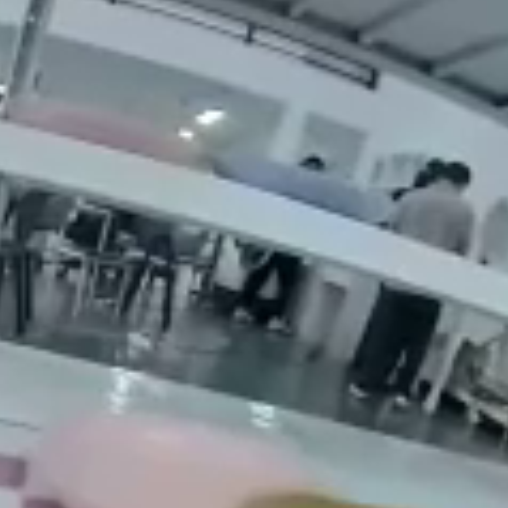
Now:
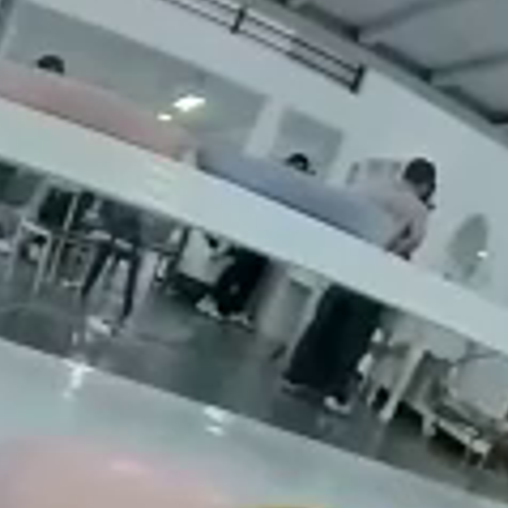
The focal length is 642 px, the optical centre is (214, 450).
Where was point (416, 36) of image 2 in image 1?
[412, 31]
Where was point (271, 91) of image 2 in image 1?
[290, 98]
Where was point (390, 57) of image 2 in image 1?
[392, 54]
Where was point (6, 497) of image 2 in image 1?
[69, 460]
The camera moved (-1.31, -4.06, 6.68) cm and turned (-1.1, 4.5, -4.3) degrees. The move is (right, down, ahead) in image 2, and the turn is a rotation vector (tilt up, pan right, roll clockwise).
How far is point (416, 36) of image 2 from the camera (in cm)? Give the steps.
Match in image 1: (412, 31)
Lens distortion: too large to triangulate
Estimated depth ≈ 99.5 cm
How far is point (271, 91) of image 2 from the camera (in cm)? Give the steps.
Match in image 1: (290, 98)
Lens distortion: too large to triangulate
Estimated depth ≈ 563.7 cm
